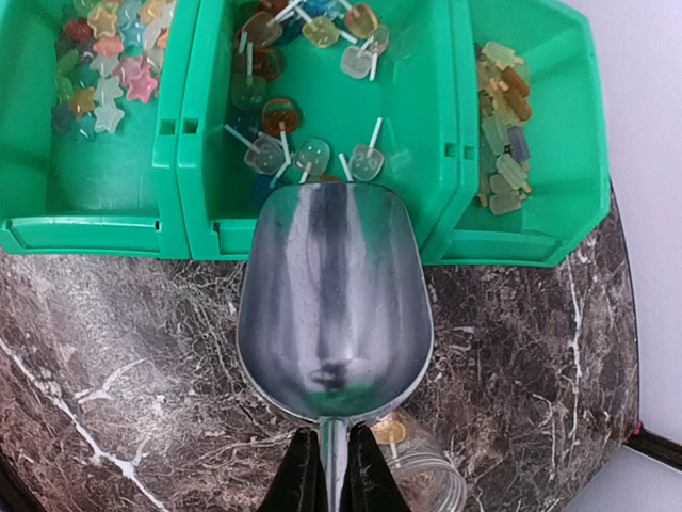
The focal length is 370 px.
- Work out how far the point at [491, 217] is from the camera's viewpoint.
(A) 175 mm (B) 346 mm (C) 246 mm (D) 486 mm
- C
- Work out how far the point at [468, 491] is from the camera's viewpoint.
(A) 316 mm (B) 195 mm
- A
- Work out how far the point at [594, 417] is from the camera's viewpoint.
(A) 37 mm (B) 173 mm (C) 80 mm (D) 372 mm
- D
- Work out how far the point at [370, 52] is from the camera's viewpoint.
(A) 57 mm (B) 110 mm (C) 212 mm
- C
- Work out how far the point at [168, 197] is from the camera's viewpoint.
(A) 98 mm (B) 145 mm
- B
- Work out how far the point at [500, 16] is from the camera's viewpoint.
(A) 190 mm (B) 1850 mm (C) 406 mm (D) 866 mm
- A
